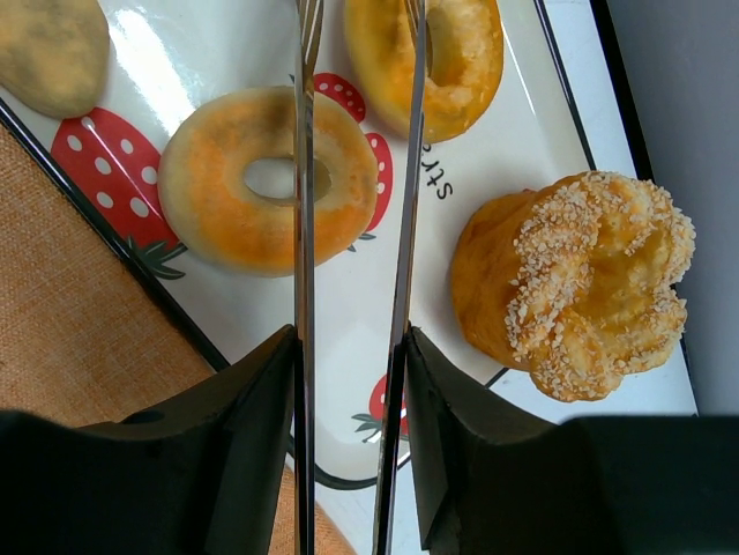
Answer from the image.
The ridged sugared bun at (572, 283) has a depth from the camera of 22 centimeters.
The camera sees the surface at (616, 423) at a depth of 3 centimeters.
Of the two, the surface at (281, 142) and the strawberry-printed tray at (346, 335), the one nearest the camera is the surface at (281, 142).
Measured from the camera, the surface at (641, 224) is 23 centimeters away.
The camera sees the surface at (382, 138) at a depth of 25 centimeters.
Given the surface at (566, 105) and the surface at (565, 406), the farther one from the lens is the surface at (565, 406).
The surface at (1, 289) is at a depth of 18 centimeters.
